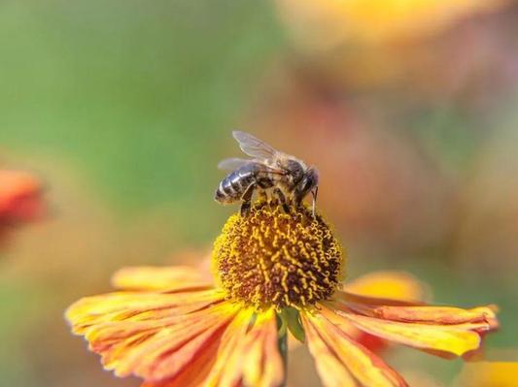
- What is the depth value of the bee seen at (x=265, y=176)? I need it in meters. Round it. Answer in JSON.
- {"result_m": 0.16}
- Please estimate the real-world length of the orange flower petal seen at (x=424, y=326), taking its longest visible dimension. I need it in meters. Round it. Answer in JSON.
- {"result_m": 0.02}
- To grasp the yellow petal seen at (x=150, y=329), what opening width is needed? I need it in meters. Round it. Answer in JSON.
- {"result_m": 0.01}
- What's the distance to the yellow petal seen at (x=150, y=329) from the camera position? I need it in meters. Round it. Answer in JSON.
- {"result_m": 0.14}
